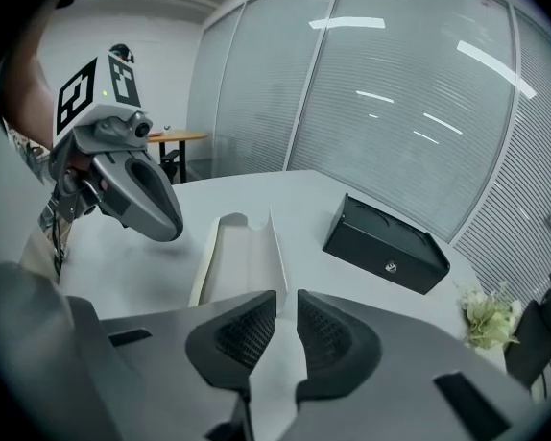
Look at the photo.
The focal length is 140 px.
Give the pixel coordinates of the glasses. Not in frame.
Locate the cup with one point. Not visible.
camera to pixel (332, 224) distance pls
[inches] Digits only. 11.8
